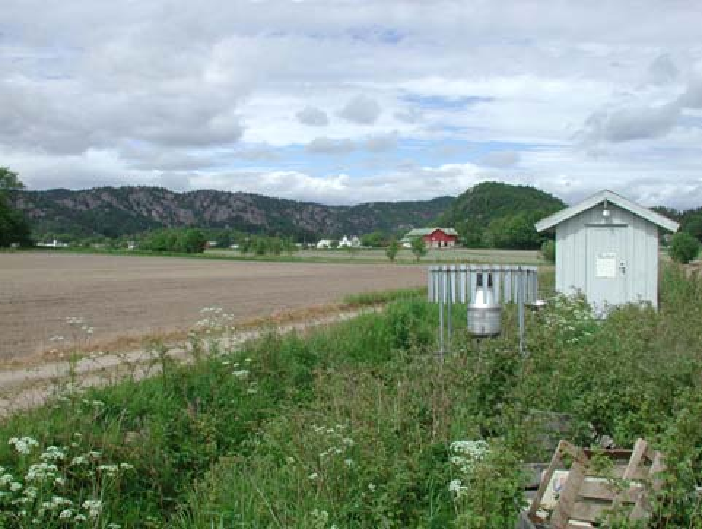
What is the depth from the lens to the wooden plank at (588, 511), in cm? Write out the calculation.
Edges: (573, 505), (610, 507)
Real size across the line of sight: about 22.4 cm
Size in the image = sqrt((610 - 573)^2 + (507 - 505)^2) = 37 px
Focal length: about 810 px
Depth = focal length * real size / size in the image = 810 * 22.4 / 37 = 490.4 cm
